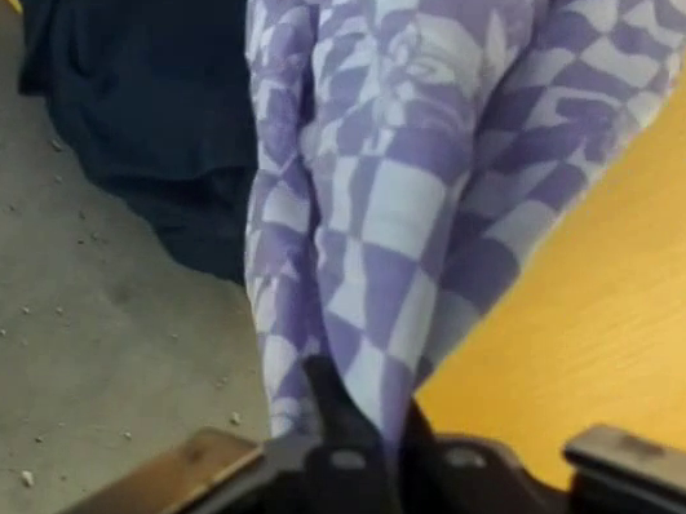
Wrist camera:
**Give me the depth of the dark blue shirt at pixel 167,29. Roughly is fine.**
Somewhere near 56 centimetres.

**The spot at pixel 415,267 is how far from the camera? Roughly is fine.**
Depth: 16 centimetres.

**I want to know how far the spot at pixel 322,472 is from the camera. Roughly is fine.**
Looks like 12 centimetres.

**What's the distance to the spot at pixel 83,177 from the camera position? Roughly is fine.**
About 59 centimetres from the camera.

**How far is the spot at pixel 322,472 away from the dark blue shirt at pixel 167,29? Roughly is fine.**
Looks like 48 centimetres.

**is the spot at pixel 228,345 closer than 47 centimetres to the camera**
Nope.

